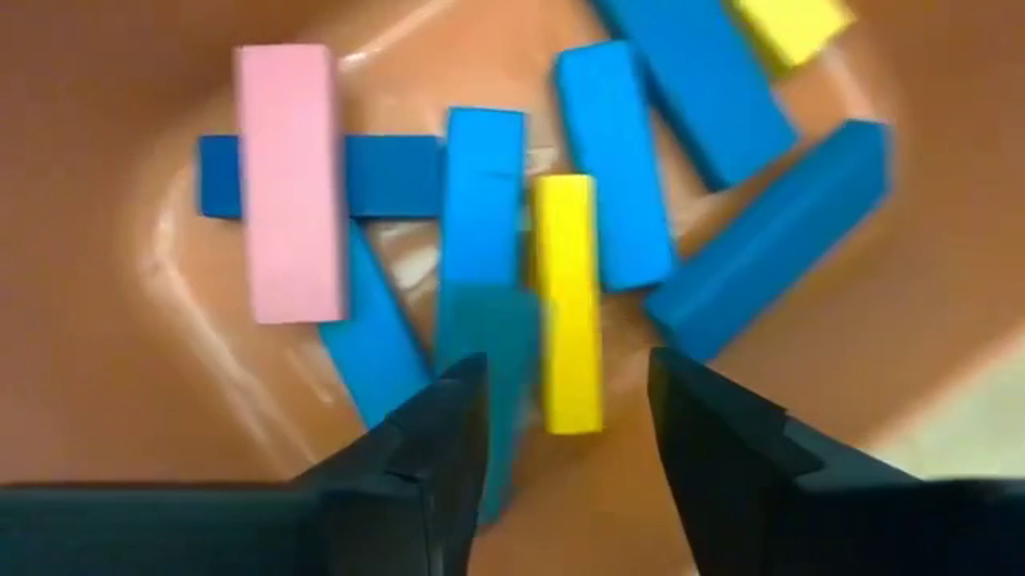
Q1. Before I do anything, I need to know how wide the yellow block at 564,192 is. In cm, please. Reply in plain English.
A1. Best guess: 1.5 centimetres.

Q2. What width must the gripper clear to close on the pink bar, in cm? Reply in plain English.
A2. Looks like 2.5 centimetres.

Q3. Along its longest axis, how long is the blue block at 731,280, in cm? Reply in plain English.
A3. Roughly 9.2 centimetres at its longest.

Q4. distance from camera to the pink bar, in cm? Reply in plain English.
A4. It's about 13.7 centimetres away.

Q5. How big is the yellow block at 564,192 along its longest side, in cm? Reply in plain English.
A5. 7.4 centimetres or so.

